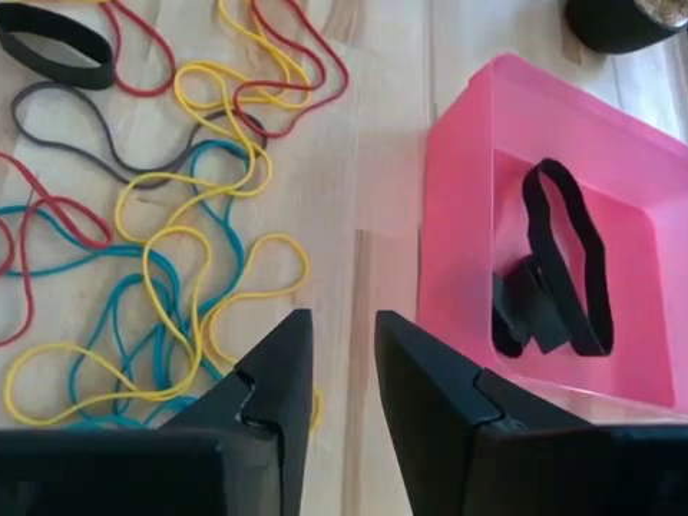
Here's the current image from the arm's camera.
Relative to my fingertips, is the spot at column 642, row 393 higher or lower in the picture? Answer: lower
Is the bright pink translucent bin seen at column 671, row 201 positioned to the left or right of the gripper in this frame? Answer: right
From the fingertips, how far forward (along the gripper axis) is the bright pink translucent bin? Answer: ~10.7 inches
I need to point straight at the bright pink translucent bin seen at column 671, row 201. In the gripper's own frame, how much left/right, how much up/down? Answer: right: 11.1 inches; down: 1.4 inches
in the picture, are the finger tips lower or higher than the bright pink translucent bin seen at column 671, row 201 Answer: lower
